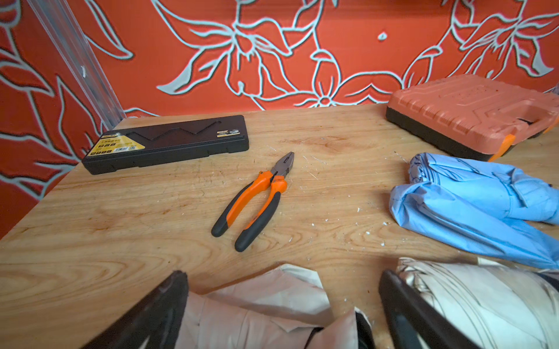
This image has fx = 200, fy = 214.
> Does reaching the blue umbrella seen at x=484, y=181 mean moving the hand left or right?
Right.
> Moving forward 4 in along where it's aimed, does the hand stay short of the blue umbrella? Reply YES or NO.
YES.
